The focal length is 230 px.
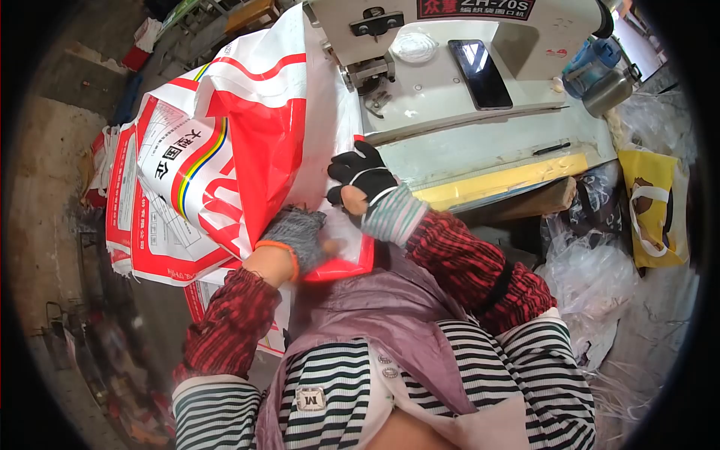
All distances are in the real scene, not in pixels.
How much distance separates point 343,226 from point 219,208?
19.4 centimetres

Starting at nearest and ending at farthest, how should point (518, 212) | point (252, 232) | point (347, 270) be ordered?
point (252, 232), point (347, 270), point (518, 212)

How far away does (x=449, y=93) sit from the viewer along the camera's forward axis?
33.4cm

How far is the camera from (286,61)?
9.66 inches

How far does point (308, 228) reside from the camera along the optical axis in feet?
0.993

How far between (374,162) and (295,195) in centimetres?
15.4

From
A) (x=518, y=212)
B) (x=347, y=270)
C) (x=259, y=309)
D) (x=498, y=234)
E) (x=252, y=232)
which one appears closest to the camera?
(x=259, y=309)

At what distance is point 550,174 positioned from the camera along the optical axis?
1.089ft

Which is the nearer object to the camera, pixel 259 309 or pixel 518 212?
pixel 259 309

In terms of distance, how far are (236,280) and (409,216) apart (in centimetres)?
21.8

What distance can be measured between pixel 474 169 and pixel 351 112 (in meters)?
0.241

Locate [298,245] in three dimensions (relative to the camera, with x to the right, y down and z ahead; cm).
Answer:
(-6.9, 3.5, 27.7)

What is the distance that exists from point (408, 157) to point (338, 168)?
15.1cm

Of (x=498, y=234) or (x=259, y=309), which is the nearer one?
(x=259, y=309)

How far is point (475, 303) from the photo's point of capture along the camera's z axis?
24.2cm

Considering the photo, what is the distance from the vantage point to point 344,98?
14.56 inches

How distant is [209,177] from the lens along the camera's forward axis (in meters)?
0.293

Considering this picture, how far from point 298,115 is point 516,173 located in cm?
39.1

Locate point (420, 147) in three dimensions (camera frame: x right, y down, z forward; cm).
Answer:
(12.0, -12.7, 39.4)

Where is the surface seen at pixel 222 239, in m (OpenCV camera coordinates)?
(-0.186, 0.030, 0.285)

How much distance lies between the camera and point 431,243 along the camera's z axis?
0.252 metres

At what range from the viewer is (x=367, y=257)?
33.1 cm
